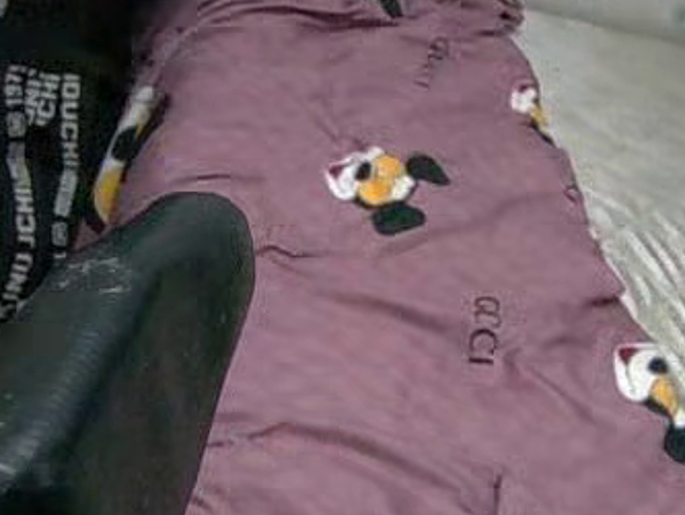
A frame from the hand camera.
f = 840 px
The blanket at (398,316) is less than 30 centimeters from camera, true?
no

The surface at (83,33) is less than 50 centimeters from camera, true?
no

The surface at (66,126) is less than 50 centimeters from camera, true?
no

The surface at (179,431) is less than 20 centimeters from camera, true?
yes

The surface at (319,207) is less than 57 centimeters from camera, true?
no

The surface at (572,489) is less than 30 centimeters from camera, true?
no

